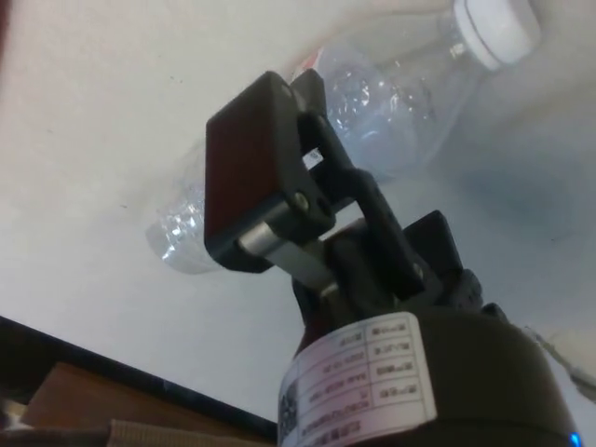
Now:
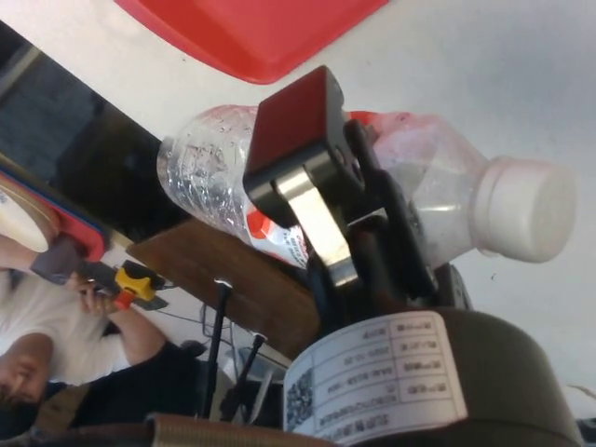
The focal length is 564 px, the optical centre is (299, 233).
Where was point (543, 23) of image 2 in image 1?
[183, 14]
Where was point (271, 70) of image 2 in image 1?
out of view
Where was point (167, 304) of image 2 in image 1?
out of view
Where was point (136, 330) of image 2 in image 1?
out of view
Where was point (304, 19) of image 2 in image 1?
out of view
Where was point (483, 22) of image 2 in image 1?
[121, 35]
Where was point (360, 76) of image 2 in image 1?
[53, 148]
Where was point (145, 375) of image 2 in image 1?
out of view
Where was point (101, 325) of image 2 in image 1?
out of view
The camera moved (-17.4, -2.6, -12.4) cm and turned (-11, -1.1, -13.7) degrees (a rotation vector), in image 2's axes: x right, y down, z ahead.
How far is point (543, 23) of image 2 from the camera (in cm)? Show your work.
Match in image 1: (183, 14)
Lens distortion: small
With the camera's turn undone = (183, 14) rotated by (11, 1.1, 13.7) degrees = (257, -144)
Shift in x = 257 − 543 = -286 px
Pixels from centre = 257 − 299 = -42 px
Depth = (focal length × move right − pixels from centre × move ahead) ÷ shift = (564 × (-17.4) − (-42) × (-12.4)) ÷ (-286) = (-9813.6 − 520.8) ÷ (-286) = -10334.4 ÷ (-286) = 36.1 cm
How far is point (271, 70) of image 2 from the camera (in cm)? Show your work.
Match in image 1: out of view, so can't triangulate
Depth ≈ 48.5 cm
